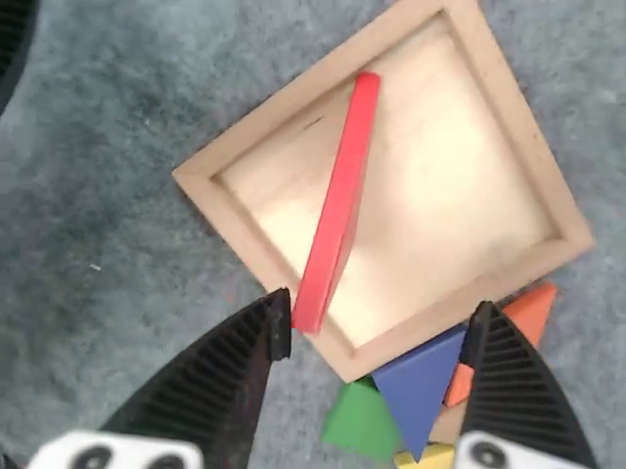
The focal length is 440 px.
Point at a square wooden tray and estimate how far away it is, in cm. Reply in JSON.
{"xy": [519, 121], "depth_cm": 16.8}
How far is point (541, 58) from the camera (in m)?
0.170
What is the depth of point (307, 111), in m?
0.170
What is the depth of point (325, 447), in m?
0.230
